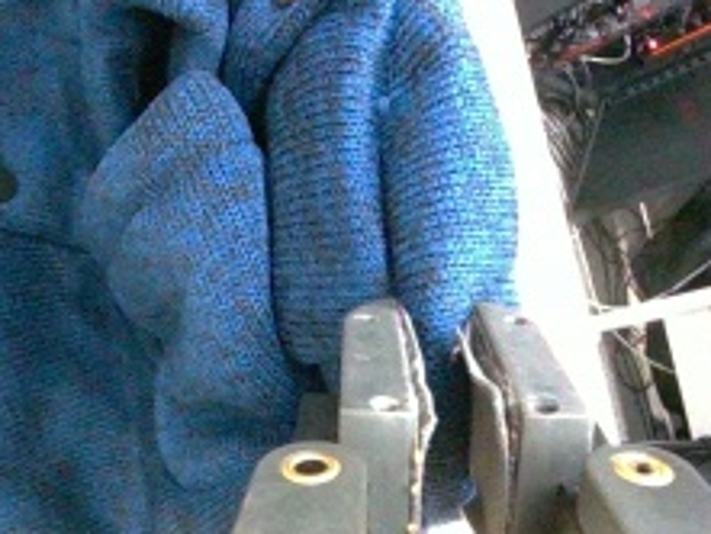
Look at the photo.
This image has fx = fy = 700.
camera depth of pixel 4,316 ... 0.183m.
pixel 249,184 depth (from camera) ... 0.116m.
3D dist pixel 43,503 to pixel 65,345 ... 0.042m.
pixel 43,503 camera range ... 0.175m.
